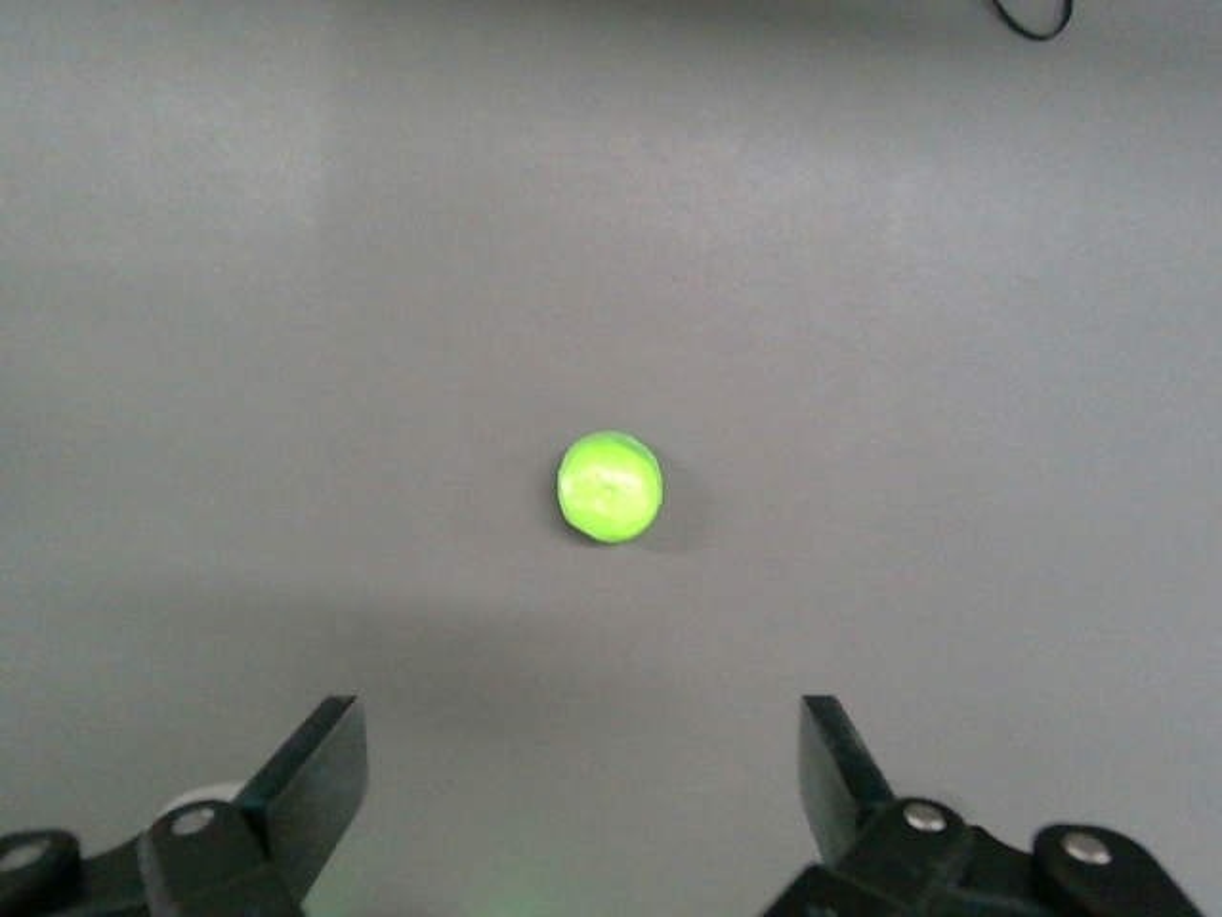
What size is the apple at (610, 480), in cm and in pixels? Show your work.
True span ~ 7.6 cm
Edges: (610, 432), (610, 543)
Span in the image = 543 - 432 = 111 px
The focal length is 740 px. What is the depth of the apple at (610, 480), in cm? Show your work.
Distance from the camera = focal length * true span / span in the image = 740 * 7.6 / 111 = 50.7 cm
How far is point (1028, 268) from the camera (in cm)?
54.0
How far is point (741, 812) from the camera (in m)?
0.591
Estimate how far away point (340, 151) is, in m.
0.536
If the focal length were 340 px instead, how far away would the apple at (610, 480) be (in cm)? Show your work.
Distance from the camera = focal length * true span / span in the image = 340 * 7.6 / 111 = 23.3 cm
